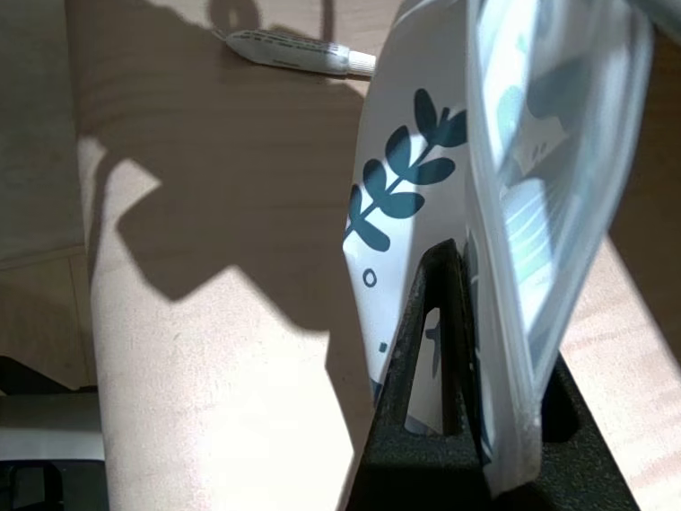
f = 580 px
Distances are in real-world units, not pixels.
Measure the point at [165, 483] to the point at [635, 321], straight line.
My estimate is 182 millimeters.

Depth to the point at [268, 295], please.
Roughly 217 millimeters from the viewpoint.

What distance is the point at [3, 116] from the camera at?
Close to 1209 millimeters.

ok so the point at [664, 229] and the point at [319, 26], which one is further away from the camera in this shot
The point at [319, 26], it's more distant.

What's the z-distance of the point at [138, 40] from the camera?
283 millimeters.

